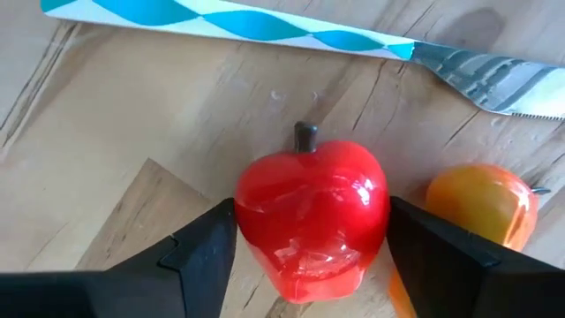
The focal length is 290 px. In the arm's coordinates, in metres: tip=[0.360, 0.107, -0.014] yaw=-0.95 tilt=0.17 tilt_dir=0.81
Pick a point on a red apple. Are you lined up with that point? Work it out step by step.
Red apple: pixel (313, 216)
Where the gripper would land: (315, 207)
Error right in the picture ≈ -0.003 m
Error up in the picture ≈ 0.007 m, after correcting for the viewing angle (in raw pixels, the point is below the landing spot)
Picture right, in the arm's axes = (cos(yaw), sin(yaw)) = (cos(-0.95), sin(-0.95)) = (0.582, -0.813)
Picture up, in the arm's axes = (-sin(yaw), cos(yaw)) = (0.813, 0.582)
Move = error right × picture right + error up × picture up = -0.003 × (0.582, -0.813) + 0.007 × (0.813, 0.582) = (0.004, 0.007) m
New position = tip + move = (0.360, 0.107) + (0.004, 0.007) = (0.364, 0.114) m
Distance to move = √(0.004² + 0.007²) = 0.008 m
Lined up (within 0.02 m)? 0.008 < 0.02, so yes
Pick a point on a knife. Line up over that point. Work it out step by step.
Knife: pixel (353, 40)
Where the gripper would land: (315, 207)
Error right in the picture ≈ 0.010 m
Error up in the picture ≈ 0.058 m
Picture right, in the arm's axes = (cos(yaw), sin(yaw)) = (cos(-0.95), sin(-0.95)) = (0.582, -0.813)
Picture up, in the arm's axes = (-sin(yaw), cos(yaw)) = (0.813, 0.582)
Move = error right × picture right + error up × picture up = 0.010 × (0.582, -0.813) + 0.058 × (0.813, 0.582) = (0.053, 0.026) m
New position = tip + move = (0.360, 0.107) + (0.053, 0.026) = (0.413, 0.133) m
Distance to move = √(0.053² + 0.026²) = 0.059 m
Lined up before the move (within 0.02 m)? 0.059 ≥ 0.02, so no
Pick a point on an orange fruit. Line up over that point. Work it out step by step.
Orange fruit: pixel (481, 203)
Where the gripper would land: (315, 207)
Error right in the picture ≈ 0.042 m
Error up in the picture ≈ 0.013 m
Picture right, in the arm's axes = (cos(yaw), sin(yaw)) = (cos(-0.95), sin(-0.95)) = (0.582, -0.813)
Picture up, in the arm's axes = (-sin(yaw), cos(yaw)) = (0.813, 0.582)
Move = error right × picture right + error up × picture up = 0.042 × (0.582, -0.813) + 0.013 × (0.813, 0.582) = (0.035, -0.027) m
New position = tip + move = (0.360, 0.107) + (0.035, -0.027) = (0.395, 0.080) m
Distance to move = √(0.035² + (-0.027)²) = 0.044 m
Lined up before the move (within 0.02 m)? 0.044 ≥ 0.02, so no
